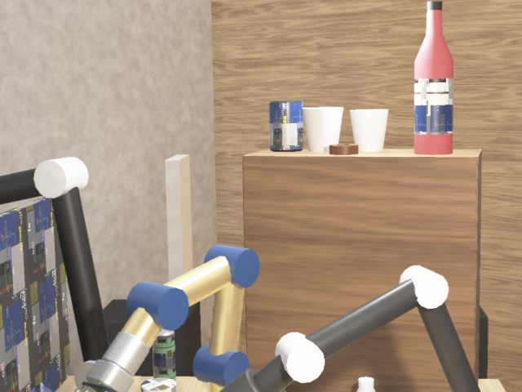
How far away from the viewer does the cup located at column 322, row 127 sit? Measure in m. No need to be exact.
1.8 m

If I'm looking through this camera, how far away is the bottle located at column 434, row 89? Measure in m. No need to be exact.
1.7 m

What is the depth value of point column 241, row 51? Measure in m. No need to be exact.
5.0 m

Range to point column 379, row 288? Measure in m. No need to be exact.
1.7 m

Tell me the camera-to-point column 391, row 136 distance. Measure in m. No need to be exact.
4.5 m

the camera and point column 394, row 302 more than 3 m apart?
No

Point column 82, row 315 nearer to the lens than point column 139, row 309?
No

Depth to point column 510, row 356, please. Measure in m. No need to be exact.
4.3 m

